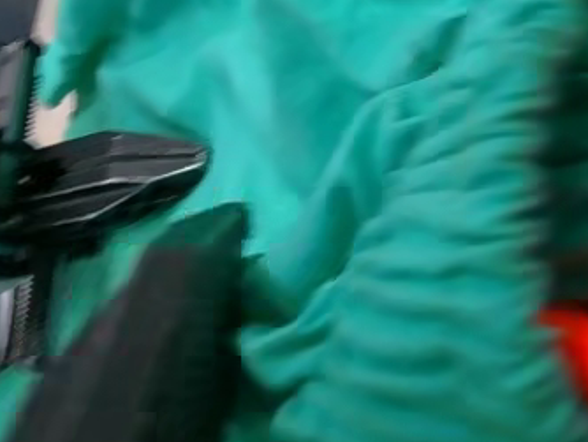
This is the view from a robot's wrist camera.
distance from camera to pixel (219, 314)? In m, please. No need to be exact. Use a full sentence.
Pixel (219, 314) sits 0.07 metres from the camera.
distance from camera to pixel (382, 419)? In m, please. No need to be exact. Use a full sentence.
Pixel (382, 419) sits 0.07 metres from the camera.
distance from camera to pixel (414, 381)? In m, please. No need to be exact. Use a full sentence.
Pixel (414, 381) sits 0.06 metres from the camera.
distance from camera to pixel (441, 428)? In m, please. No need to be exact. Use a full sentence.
Pixel (441, 428) sits 0.06 metres from the camera.
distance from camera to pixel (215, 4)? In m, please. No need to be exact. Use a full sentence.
Pixel (215, 4) sits 0.18 metres from the camera.
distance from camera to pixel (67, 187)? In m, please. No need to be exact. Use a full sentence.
Pixel (67, 187) sits 0.22 metres from the camera.
